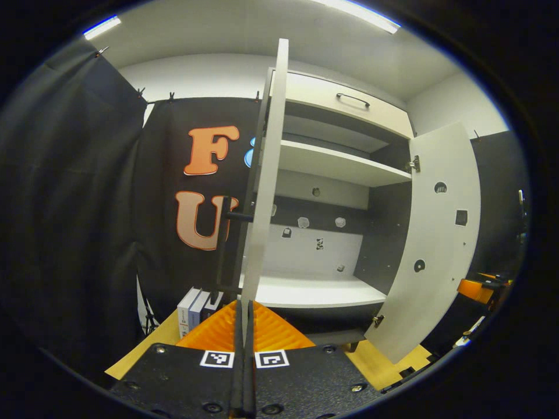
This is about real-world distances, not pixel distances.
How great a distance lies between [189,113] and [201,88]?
0.241 m

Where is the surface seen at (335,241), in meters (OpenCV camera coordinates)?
(0.166, 0.106, 0.526)

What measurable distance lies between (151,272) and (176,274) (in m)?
0.122

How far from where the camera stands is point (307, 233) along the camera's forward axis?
20.27 inches

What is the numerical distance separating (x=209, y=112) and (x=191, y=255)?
65.7 cm

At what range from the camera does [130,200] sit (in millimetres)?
598

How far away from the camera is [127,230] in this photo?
0.593 meters

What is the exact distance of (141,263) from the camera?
1.977ft

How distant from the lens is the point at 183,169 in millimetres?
610

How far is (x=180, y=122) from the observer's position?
1.964ft

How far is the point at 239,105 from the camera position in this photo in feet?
2.088

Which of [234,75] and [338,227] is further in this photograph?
[234,75]

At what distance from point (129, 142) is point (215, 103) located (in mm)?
445

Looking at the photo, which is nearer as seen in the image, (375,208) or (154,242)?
(375,208)

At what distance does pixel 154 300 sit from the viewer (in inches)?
23.93

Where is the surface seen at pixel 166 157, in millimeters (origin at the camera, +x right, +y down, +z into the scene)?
(-424, -231, 592)

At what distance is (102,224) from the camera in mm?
502

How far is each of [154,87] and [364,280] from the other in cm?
137.2

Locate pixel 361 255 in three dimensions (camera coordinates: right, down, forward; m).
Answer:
(0.262, 0.157, 0.527)

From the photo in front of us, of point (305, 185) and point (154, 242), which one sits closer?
point (305, 185)

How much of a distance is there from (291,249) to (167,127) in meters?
0.702
